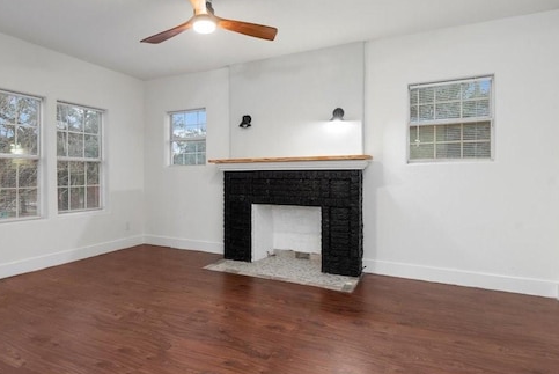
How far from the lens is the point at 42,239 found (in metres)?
3.80

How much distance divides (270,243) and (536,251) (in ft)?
9.19

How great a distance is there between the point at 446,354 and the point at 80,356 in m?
2.29

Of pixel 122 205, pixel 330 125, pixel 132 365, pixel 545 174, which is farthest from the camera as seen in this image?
pixel 122 205

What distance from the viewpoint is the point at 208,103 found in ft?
15.8

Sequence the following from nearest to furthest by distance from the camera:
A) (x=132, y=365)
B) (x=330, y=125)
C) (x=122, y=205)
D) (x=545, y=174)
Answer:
(x=132, y=365) < (x=545, y=174) < (x=330, y=125) < (x=122, y=205)

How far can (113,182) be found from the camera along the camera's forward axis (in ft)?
15.6

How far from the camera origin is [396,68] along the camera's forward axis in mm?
3826

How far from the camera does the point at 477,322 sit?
9.08ft

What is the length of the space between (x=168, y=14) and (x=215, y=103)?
179 cm

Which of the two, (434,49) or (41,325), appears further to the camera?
(434,49)

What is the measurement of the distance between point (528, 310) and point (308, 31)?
327 centimetres

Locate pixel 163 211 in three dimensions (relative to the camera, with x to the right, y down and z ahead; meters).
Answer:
(-1.89, 0.39, 5.18)

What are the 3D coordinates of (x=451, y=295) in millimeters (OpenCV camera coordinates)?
(1587, 1008, 3343)

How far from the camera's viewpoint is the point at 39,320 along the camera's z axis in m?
2.44

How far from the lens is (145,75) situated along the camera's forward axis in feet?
16.2

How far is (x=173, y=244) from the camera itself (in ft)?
16.7

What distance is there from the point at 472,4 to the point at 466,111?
105cm

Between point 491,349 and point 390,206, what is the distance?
5.81ft

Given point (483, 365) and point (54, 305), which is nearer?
point (483, 365)

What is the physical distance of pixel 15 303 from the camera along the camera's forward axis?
2717 mm

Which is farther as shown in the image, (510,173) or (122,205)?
(122,205)

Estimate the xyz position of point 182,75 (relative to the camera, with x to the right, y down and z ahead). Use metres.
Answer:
(-1.53, -1.74, 4.94)
